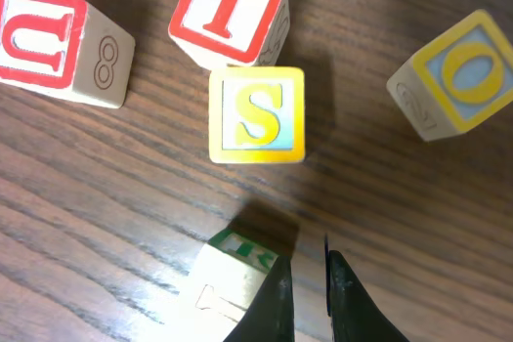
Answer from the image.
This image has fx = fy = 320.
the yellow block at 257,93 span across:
3.0cm.
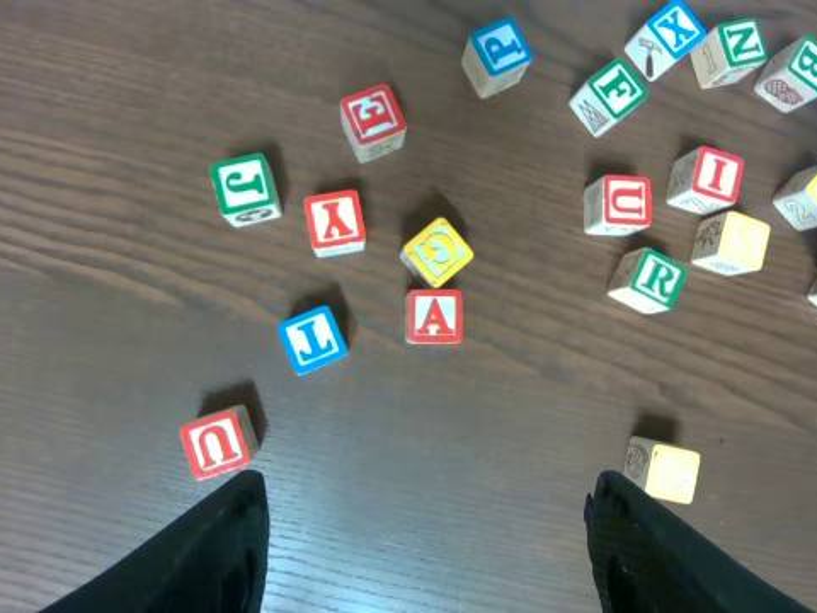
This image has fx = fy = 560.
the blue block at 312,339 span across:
2.9cm.
